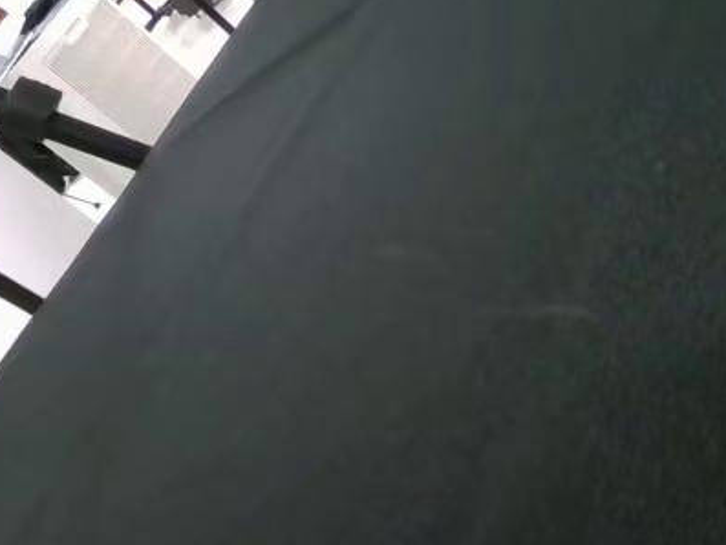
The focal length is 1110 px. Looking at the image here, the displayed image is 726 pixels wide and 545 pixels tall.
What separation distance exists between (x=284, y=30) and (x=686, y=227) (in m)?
0.48

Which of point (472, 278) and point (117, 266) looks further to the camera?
point (117, 266)

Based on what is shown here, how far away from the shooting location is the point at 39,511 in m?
0.42

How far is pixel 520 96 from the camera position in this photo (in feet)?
1.10

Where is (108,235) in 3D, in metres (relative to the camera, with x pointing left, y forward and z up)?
(0.152, 0.670, 0.023)

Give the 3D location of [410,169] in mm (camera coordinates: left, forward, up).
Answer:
(-15, 363, 34)

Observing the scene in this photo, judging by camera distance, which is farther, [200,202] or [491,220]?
[200,202]

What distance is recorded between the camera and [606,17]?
32.6 cm

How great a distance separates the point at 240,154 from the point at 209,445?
0.783 feet

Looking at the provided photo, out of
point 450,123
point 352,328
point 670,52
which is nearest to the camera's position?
point 670,52

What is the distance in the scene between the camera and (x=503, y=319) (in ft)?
0.84

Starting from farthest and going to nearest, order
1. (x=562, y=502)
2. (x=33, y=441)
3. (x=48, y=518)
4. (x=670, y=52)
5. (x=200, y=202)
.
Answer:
(x=200, y=202)
(x=33, y=441)
(x=48, y=518)
(x=670, y=52)
(x=562, y=502)

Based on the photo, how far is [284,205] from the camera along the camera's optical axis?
442mm

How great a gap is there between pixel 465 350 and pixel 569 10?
0.14 meters

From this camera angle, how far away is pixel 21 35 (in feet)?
9.70

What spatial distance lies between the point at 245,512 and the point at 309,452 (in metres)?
0.02

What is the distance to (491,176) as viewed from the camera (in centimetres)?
31.4

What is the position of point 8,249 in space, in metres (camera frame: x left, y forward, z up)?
(0.883, 2.792, 0.057)

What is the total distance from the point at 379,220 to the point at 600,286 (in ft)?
0.42

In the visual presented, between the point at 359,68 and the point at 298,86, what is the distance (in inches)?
2.68

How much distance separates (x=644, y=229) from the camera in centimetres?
23.8

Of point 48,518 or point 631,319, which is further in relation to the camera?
point 48,518

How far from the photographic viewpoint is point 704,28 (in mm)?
276
